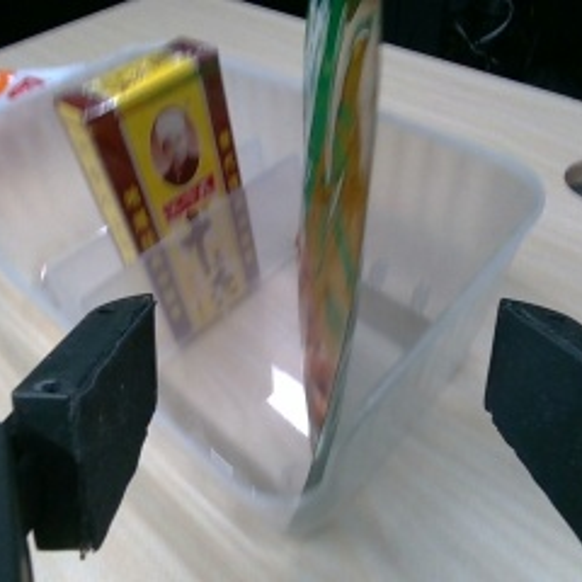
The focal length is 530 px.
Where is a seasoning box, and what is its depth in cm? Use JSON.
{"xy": [144, 115], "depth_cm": 18.3}
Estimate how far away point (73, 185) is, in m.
0.296
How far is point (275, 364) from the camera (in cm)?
25.0
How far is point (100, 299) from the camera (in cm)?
20.4
